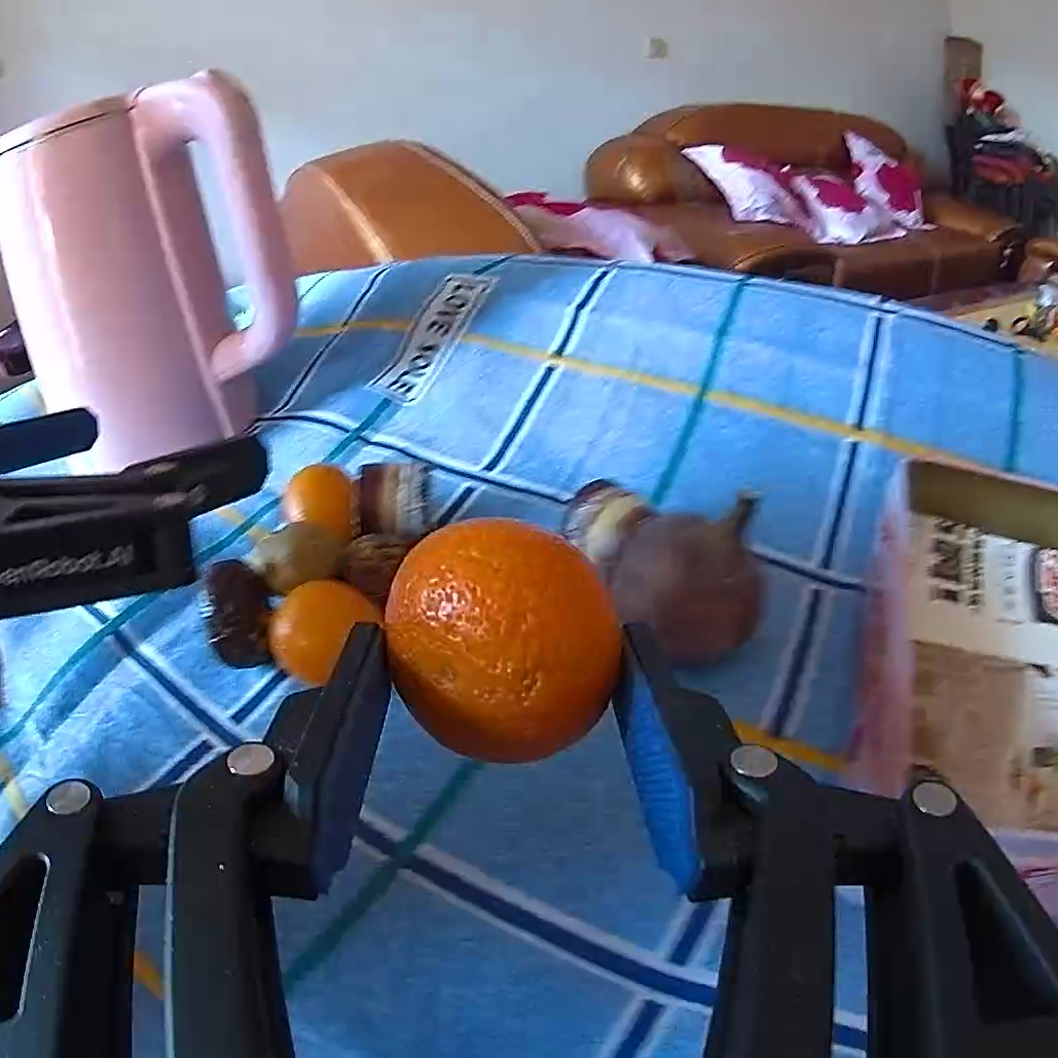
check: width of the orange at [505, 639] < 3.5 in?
yes
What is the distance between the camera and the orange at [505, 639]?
In this image, the depth of the orange at [505, 639] is roughly 10 cm.
